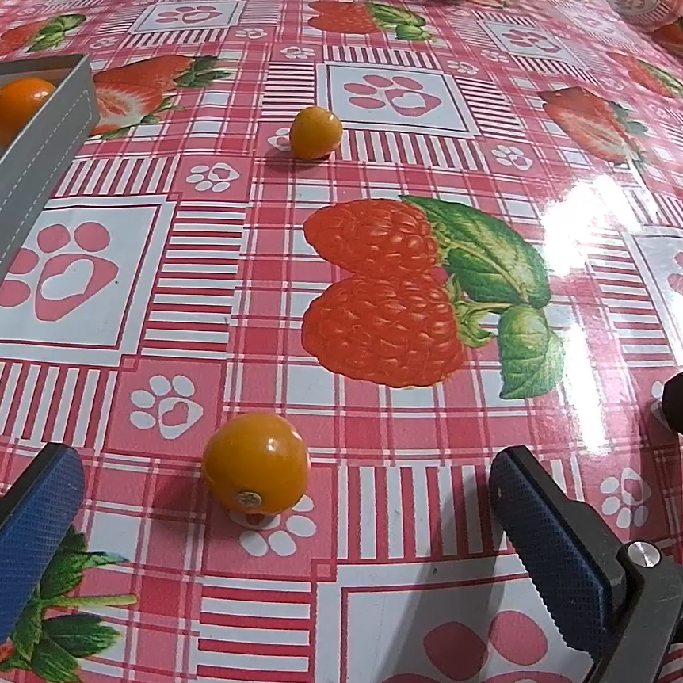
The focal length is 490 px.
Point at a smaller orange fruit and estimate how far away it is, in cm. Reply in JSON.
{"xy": [314, 132], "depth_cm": 17.9}
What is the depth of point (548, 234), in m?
0.167
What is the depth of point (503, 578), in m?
0.096
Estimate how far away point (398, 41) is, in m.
0.271
